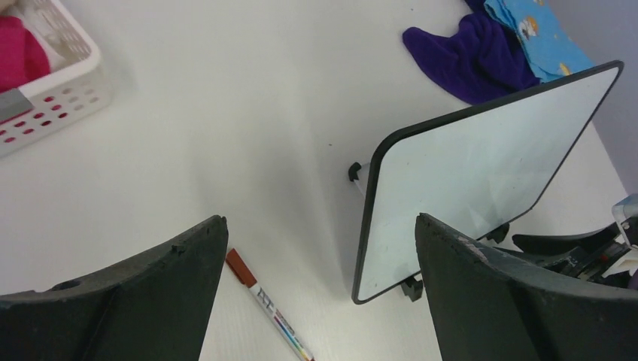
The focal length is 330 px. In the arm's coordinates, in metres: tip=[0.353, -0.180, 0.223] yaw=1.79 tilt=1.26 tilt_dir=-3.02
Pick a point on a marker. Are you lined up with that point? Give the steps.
Marker: at (240, 270)
Spot straight below the gripper: (262, 268)
Gap right in the picture ≈ -0.022 m
Gap up in the picture ≈ -0.003 m
Picture right, in the arm's axes = (cos(yaw), sin(yaw)) = (cos(1.79), sin(1.79)) = (-0.217, 0.976)
Picture up, in the arm's axes = (-sin(yaw), cos(yaw)) = (-0.976, -0.217)
Move = gap right × picture right + gap up × picture up = -0.022 × (-0.217, 0.976) + (-0.003) × (-0.976, -0.217) = (0.008, -0.021) m
Target = tip + move = (0.353, -0.180) + (0.008, -0.021) = (0.361, -0.201) m
Distance to move = √(0.008² + (-0.021)²) = 0.022 m
Lined up (within 0.02 m)? 0.022 ≥ 0.02, so no
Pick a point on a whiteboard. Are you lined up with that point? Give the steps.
Whiteboard: at (463, 168)
Spot straight below the gripper: (262, 268)
Gap right in the picture ≈ 0.147 m
Gap up in the picture ≈ 0.072 m
Picture right, in the arm's axes = (cos(yaw), sin(yaw)) = (cos(1.79), sin(1.79)) = (-0.217, 0.976)
Picture up, in the arm's axes = (-sin(yaw), cos(yaw)) = (-0.976, -0.217)
Move = gap right × picture right + gap up × picture up = 0.147 × (-0.217, 0.976) + 0.072 × (-0.976, -0.217) = (-0.102, 0.128) m
Target = tip + move = (0.353, -0.180) + (-0.102, 0.128) = (0.251, -0.052) m
Distance to move = √((-0.102)² + 0.128²) = 0.164 m
Lined up (within 0.02 m)? 0.164 ≥ 0.02, so no
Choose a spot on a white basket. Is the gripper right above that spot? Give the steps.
White basket: at (69, 93)
Spot straight below the gripper: (262, 268)
Gap right in the picture ≈ -0.184 m
Gap up in the picture ≈ 0.136 m
Picture right, in the arm's axes = (cos(yaw), sin(yaw)) = (cos(1.79), sin(1.79)) = (-0.217, 0.976)
Picture up, in the arm's axes = (-sin(yaw), cos(yaw)) = (-0.976, -0.217)
Move = gap right × picture right + gap up × picture up = -0.184 × (-0.217, 0.976) + 0.136 × (-0.976, -0.217) = (-0.093, -0.209) m
Target = tip + move = (0.353, -0.180) + (-0.093, -0.209) = (0.260, -0.389) m
Distance to move = √((-0.093)² + (-0.209)²) = 0.229 m
Lined up (within 0.02 m)? 0.229 ≥ 0.02, so no
